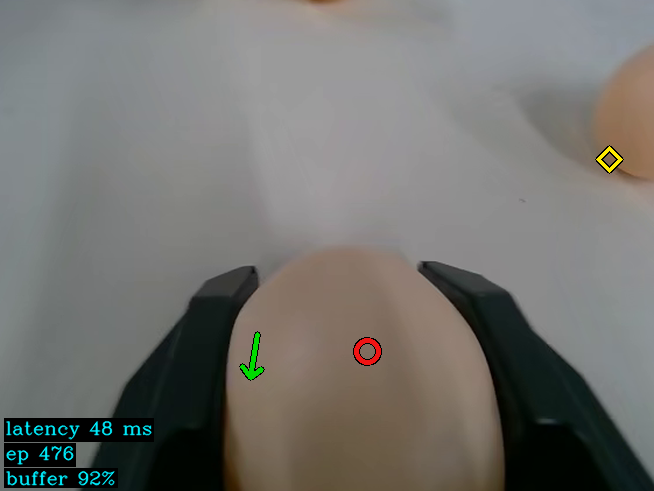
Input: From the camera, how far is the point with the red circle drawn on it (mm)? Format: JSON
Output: {"result_mm": 63}
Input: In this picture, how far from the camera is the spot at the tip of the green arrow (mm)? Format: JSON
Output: {"result_mm": 62}
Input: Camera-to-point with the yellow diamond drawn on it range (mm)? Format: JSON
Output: {"result_mm": 156}
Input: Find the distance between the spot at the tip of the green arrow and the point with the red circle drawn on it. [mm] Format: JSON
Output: {"result_mm": 16}
